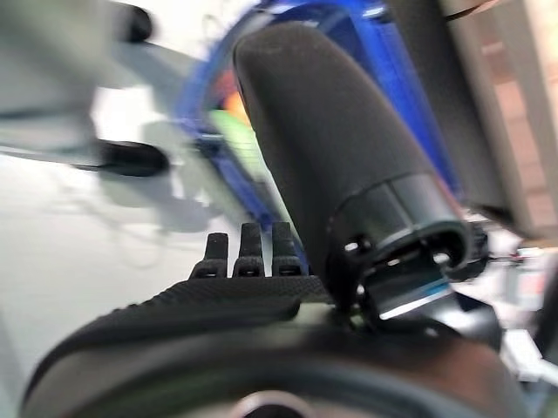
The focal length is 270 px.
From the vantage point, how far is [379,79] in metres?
0.41

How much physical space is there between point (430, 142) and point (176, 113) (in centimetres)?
50.1

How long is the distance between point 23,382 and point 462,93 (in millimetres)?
953

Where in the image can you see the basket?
(384, 51)

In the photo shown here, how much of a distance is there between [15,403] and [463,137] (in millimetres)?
999

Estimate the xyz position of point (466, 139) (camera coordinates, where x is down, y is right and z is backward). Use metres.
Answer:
(-0.121, 0.358, -0.494)

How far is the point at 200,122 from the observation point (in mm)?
290

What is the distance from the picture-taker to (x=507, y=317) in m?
1.13

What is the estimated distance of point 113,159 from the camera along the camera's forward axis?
1.651ft

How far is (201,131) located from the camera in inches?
11.41

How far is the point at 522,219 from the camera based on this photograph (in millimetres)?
504

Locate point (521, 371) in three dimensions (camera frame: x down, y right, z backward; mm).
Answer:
(775, 1136, -1191)

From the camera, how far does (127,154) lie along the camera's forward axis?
0.52 metres

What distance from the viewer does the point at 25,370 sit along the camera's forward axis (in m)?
0.50
